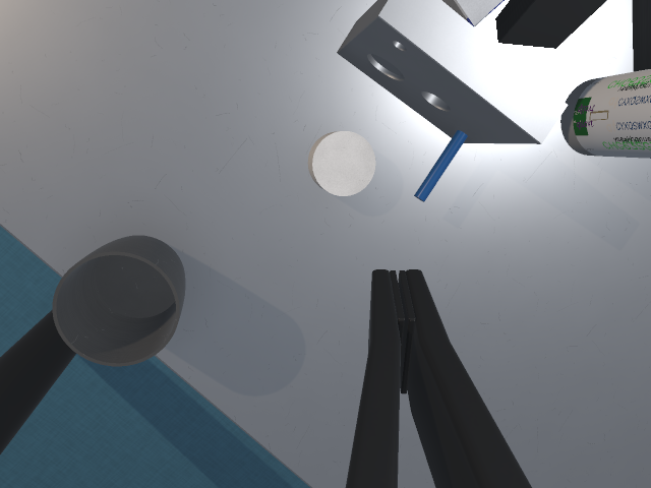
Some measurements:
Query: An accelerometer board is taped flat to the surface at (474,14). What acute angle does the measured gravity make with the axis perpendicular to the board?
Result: 1°
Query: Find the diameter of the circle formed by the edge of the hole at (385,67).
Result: 2.8 centimeters
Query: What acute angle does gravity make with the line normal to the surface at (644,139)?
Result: 90°
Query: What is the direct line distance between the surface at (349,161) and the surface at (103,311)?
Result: 19.9 centimeters
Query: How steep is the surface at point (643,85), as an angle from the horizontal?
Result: 90°
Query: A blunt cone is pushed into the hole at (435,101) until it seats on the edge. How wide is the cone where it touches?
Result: 2.1 centimeters
